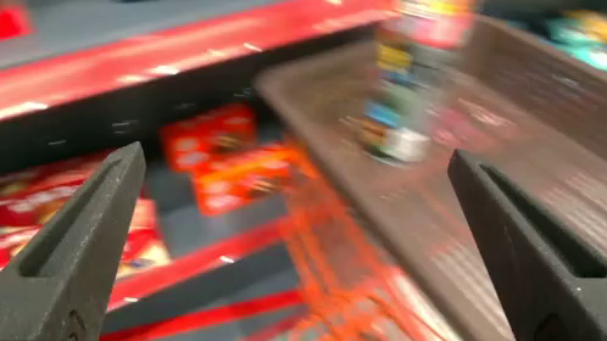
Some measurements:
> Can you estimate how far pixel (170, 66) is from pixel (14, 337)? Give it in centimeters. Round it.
~35 centimeters
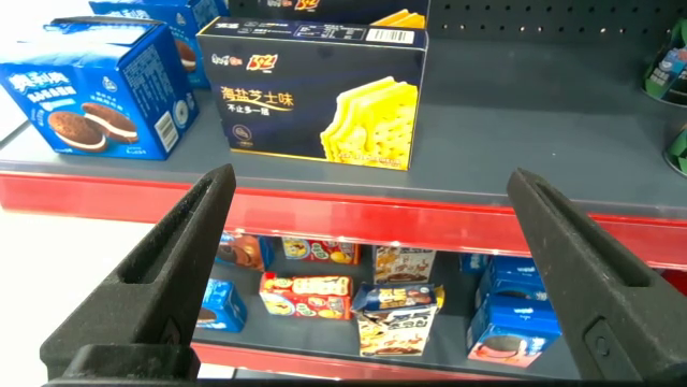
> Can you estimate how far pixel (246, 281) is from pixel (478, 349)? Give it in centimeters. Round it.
~39 centimeters
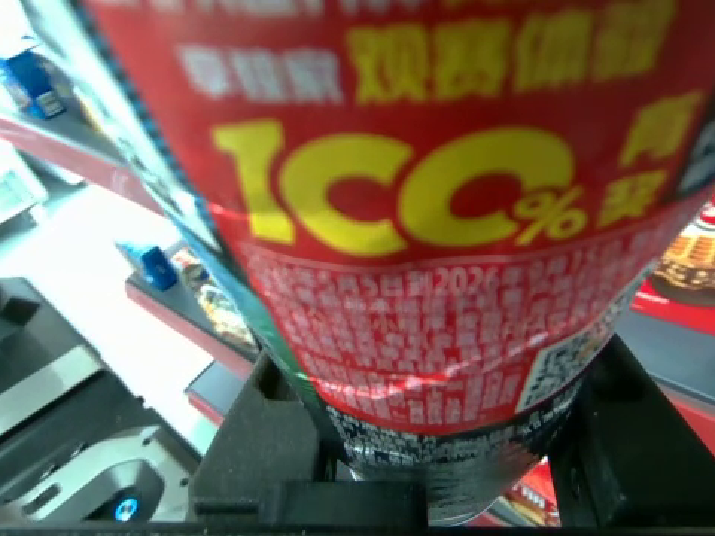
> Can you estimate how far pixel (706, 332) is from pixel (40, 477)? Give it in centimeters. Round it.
~52 centimeters
